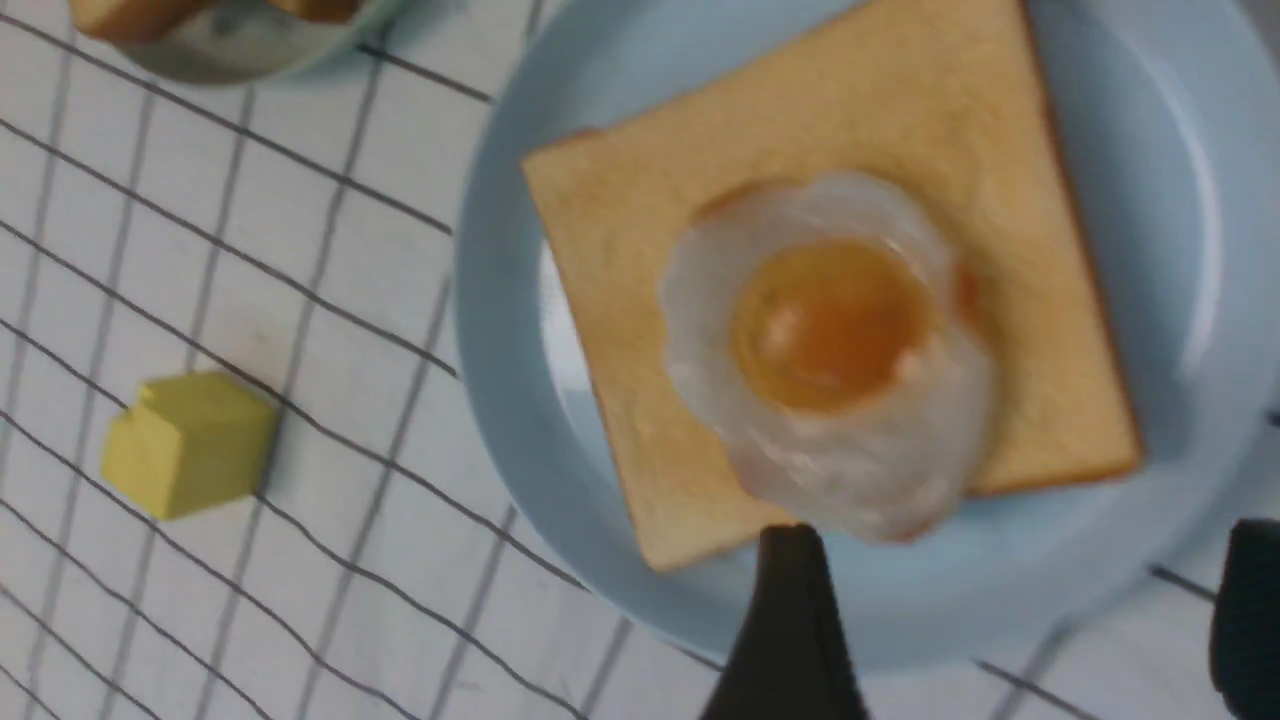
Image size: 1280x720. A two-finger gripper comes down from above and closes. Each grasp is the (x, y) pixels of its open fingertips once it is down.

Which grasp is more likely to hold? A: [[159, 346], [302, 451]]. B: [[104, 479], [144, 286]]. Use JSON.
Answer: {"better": "A", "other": "misses"}

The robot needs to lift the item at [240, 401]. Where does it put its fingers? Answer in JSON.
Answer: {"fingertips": [[188, 523], [245, 343]]}

